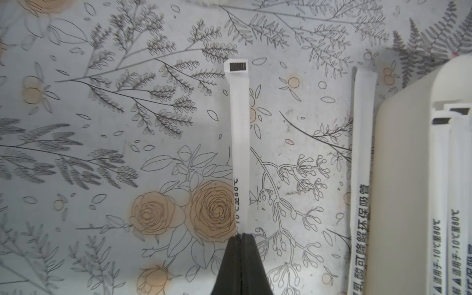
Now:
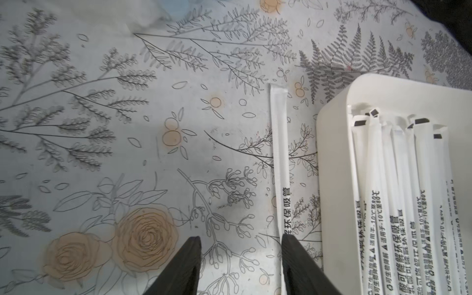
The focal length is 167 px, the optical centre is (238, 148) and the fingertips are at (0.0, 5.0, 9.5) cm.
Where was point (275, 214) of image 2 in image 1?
[346, 212]
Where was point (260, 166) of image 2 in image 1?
[335, 157]
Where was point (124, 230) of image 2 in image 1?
[197, 199]
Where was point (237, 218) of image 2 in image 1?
[305, 208]
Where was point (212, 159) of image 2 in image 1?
[284, 142]
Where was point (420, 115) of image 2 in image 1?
out of view
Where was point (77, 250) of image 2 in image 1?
[156, 209]
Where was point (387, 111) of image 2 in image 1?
out of view
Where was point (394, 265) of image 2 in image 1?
out of view
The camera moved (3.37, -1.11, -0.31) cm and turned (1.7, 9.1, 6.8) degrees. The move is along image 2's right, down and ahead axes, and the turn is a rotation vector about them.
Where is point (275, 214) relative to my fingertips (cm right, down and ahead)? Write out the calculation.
Same point in image 1: (346, 212)
Lens distortion: small
Corrected for the turn = (346, 212) rotated by (-1.7, -9.1, -6.8) degrees = (319, 201)
Shift in x = 319 − 275 = 44 px
Pixels from centre = 319 − 238 = 81 px
Depth = (focal length × move right − pixels from centre × move ahead) ÷ shift = (167 × 3.37 − 81 × (-0.31)) ÷ 44 = (562.79 − (-25.11)) ÷ 44 = 587.9 ÷ 44 = 13.4 cm
Right of the camera ≈ 2.9 cm
Down from the camera ≈ 5.0 cm
From the fingertips = (right, down, depth) − fingertips = (2.9, 5.0, 13.4) − (0.0, 5.0, 9.5) = (2.9, 0.0, 3.9) cm
Between the fingers? no
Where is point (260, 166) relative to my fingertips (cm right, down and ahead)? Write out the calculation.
Same point in image 1: (335, 157)
Lens distortion: small
Corrected for the turn = (335, 157) rotated by (-1.7, -9.1, -6.8) degrees = (303, 152)
Shift in x = 303 − 260 = 43 px
Pixels from centre = 303 − 238 = 65 px
Depth = (focal length × move right − pixels from centre × move ahead) ÷ shift = (167 × 3.37 − 65 × (-0.31)) ÷ 43 = (562.79 − (-20.15)) ÷ 43 = 582.94 ÷ 43 = 13.6 cm
Right of the camera = (x − centre x) × depth ÷ focal length = (260 − 238) × 13.6 ÷ 167 = 1.8 cm
Down from the camera = (y − centre y) × depth ÷ focal length = (166 − 148) × 13.6 ÷ 167 = 1.5 cm
From the fingertips = (right, down, depth) − fingertips = (1.8, 1.5, 13.6) − (0.0, 5.0, 9.5) = (1.8, -3.5, 4.1) cm
Between the fingers? no
